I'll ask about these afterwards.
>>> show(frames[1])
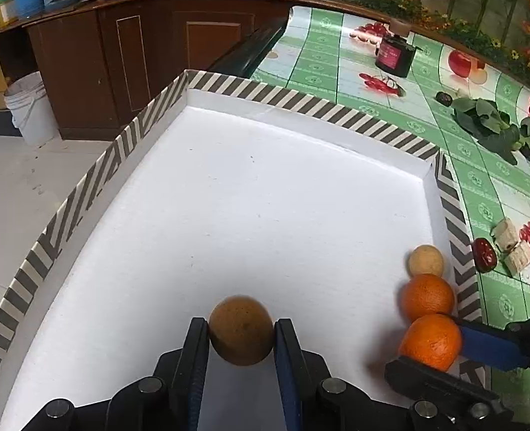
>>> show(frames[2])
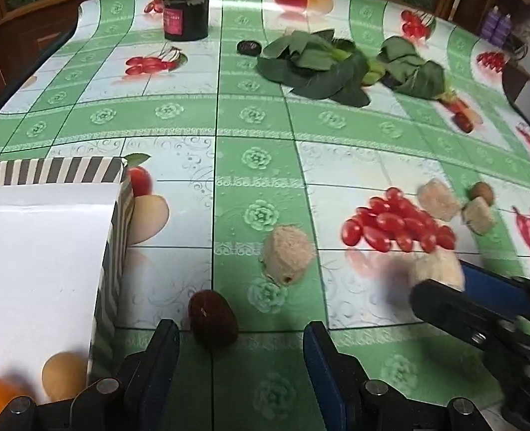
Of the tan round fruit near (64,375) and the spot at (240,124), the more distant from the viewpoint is the spot at (240,124).
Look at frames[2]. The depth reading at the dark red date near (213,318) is 12.7 cm.
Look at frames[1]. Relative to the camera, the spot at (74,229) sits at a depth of 13.9 cm.
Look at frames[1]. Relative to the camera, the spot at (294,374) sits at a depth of 8.2 cm.
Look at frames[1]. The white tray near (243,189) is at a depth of 20.3 cm.
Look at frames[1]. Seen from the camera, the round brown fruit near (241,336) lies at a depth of 10.4 cm.
